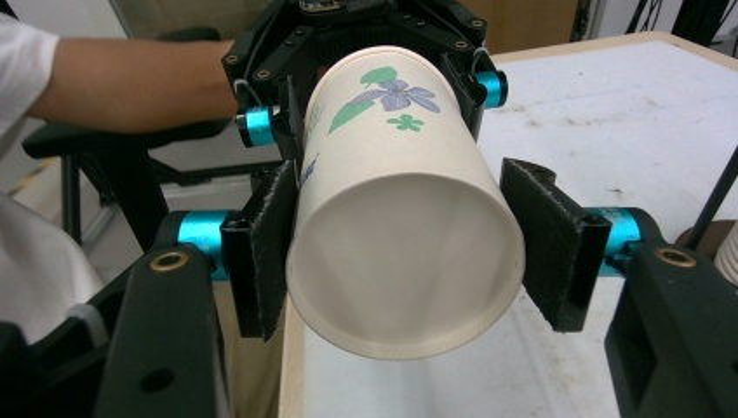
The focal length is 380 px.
**farther from camera: the paper cup at pixel (404,216) than pixel (599,385)?
A. No B. Yes**
A

**How far does the camera sit from pixel (395,180)?
A. 0.8 cm B. 3.6 cm C. 7.4 cm D. 1.7 cm**
C

**I'm wondering how far pixel (599,385) is from the paper cup at pixel (404,216).
A. 39.4 cm B. 56.9 cm C. 27.2 cm D. 18.8 cm**
D

**Find the depth of pixel (489,128).
A. 80.9 cm B. 159.4 cm C. 314.1 cm D. 41.0 cm**
D

**Distance of pixel (530,255) from the lens?
A. 43.6 cm B. 9.0 cm C. 19.8 cm D. 4.1 cm**
B

